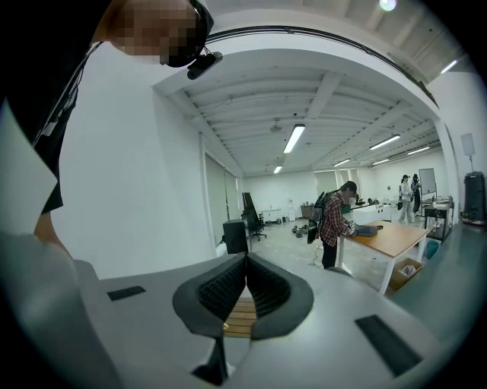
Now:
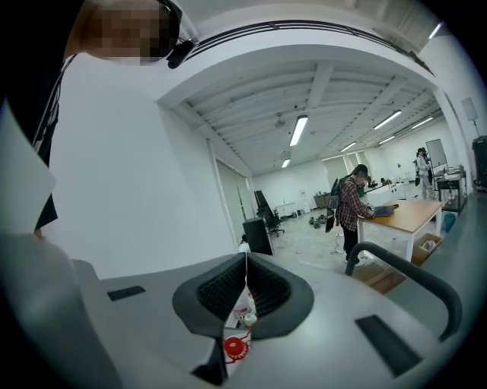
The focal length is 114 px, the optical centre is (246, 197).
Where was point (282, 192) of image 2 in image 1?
[270, 197]
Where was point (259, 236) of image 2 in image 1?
[238, 238]
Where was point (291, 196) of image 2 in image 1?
[279, 202]
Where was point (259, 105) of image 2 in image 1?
[258, 106]
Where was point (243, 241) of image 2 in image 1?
[222, 241]
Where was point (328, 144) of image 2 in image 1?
[322, 157]
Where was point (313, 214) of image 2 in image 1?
[297, 223]
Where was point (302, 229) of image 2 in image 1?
[284, 236]
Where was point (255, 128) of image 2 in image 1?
[251, 129]
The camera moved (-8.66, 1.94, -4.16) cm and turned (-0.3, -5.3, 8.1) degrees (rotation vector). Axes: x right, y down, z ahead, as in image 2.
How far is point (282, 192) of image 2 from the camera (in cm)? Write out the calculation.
Match in image 1: (270, 197)
Lens distortion: small
Without the rotation = (270, 197) rotated by (0.3, 5.3, -8.1) degrees = (281, 192)
Shift in x = 281 − 282 = -1 px, too small to triangulate
Depth ≈ 476.3 cm
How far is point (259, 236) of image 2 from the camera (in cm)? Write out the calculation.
Match in image 1: (238, 238)
Lens distortion: small
Without the rotation = (238, 238) rotated by (0.3, 5.3, -8.1) degrees = (254, 237)
Shift in x = 254 − 259 = -5 px, too small to triangulate
Depth ≈ 201.4 cm
